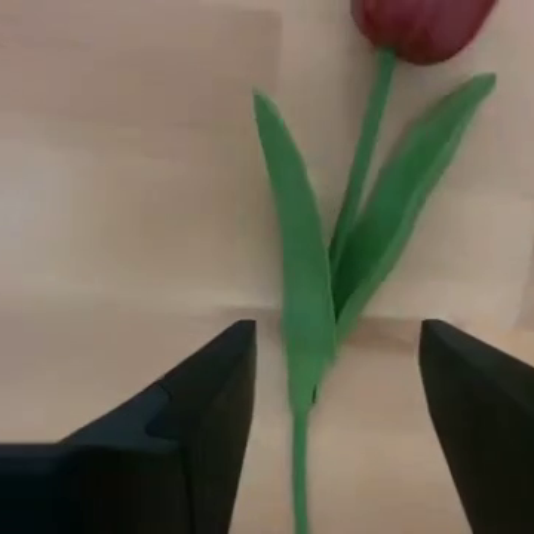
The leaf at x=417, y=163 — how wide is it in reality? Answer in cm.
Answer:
1.6 centimetres
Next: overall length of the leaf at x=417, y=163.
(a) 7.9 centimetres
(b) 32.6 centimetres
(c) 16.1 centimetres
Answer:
a
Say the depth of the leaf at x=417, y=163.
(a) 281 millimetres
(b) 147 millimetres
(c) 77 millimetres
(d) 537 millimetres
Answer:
b
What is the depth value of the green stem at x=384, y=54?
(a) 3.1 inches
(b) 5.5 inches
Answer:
b
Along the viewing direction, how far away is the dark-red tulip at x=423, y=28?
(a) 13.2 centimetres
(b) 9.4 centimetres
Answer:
a
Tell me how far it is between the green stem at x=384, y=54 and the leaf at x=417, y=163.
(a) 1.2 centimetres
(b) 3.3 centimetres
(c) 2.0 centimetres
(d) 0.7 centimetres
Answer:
b
